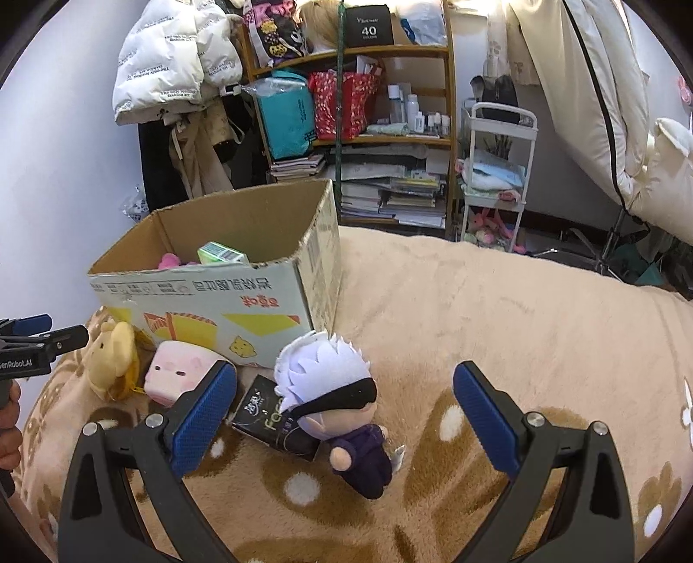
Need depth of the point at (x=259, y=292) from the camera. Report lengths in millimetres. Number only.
156

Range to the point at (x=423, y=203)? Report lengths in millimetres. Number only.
934

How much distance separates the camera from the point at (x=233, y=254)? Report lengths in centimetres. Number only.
26.0

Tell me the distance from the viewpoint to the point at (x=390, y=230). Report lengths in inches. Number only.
40.7

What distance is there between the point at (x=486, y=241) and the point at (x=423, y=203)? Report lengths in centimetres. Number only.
27.3

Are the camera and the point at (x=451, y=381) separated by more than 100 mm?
yes

